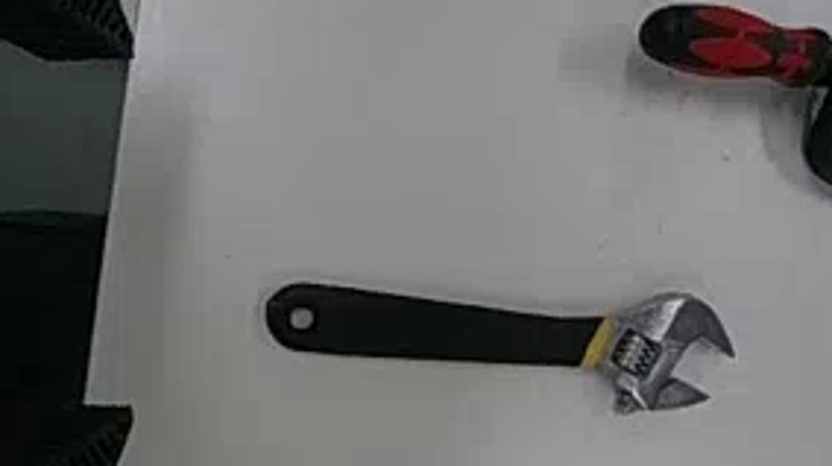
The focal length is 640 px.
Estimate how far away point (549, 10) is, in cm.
25.4
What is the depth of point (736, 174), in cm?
27.5
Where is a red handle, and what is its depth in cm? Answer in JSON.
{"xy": [710, 39], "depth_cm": 23.1}
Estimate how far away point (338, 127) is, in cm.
24.1
